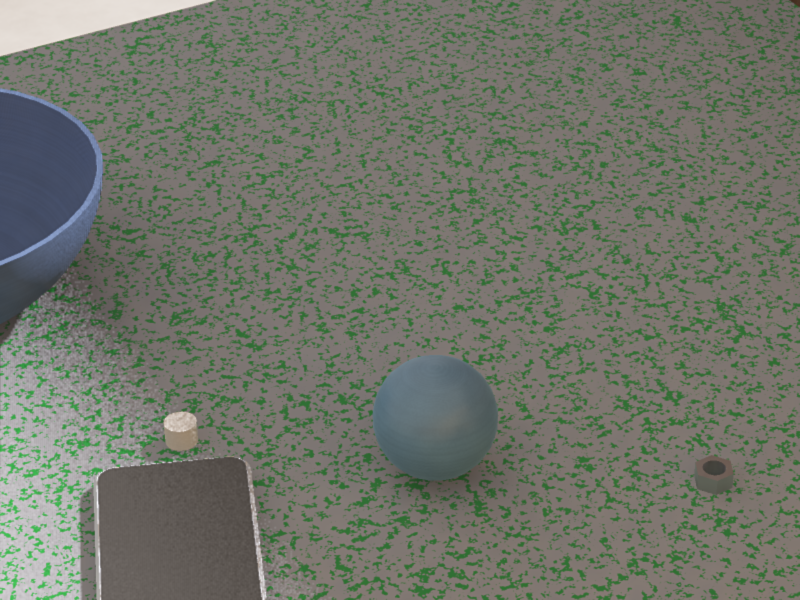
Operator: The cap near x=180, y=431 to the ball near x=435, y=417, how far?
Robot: 128 mm
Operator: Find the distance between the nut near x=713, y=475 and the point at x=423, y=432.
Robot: 134 mm
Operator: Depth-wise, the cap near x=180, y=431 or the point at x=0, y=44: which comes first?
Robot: the cap near x=180, y=431
